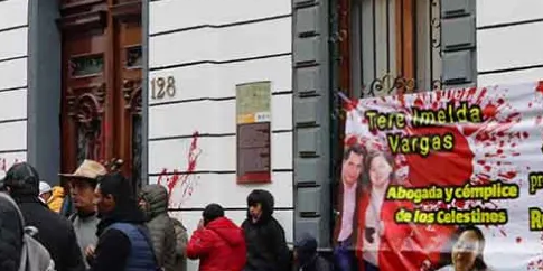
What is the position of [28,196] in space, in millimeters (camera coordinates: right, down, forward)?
(-1403, 353, 7598)

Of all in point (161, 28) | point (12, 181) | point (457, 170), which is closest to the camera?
point (12, 181)

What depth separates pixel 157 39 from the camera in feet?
45.5

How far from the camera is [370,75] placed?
1251 centimetres

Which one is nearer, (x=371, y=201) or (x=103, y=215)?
(x=103, y=215)

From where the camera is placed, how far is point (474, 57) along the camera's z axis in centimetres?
1119

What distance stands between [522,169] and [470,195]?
57 cm

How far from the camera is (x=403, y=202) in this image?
11546 mm

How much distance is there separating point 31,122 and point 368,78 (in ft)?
15.8

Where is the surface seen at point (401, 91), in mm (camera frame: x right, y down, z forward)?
(1210, -412, 12133)

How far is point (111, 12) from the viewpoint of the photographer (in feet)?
49.5

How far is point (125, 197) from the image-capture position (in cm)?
813

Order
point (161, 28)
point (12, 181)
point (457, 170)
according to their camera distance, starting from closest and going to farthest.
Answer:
1. point (12, 181)
2. point (457, 170)
3. point (161, 28)

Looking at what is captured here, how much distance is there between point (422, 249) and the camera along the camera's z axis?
1129cm

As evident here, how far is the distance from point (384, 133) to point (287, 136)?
1242mm

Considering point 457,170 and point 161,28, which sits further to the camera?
point 161,28

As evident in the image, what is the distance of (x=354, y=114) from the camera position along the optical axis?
12.0 meters

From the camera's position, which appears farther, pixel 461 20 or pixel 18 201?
pixel 461 20

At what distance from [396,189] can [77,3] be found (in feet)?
18.2

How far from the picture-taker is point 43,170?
15.5m

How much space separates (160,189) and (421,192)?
2.37m

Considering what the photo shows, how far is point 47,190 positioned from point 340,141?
2.82 m

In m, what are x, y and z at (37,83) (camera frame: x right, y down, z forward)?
(-2.75, -0.61, 15.44)
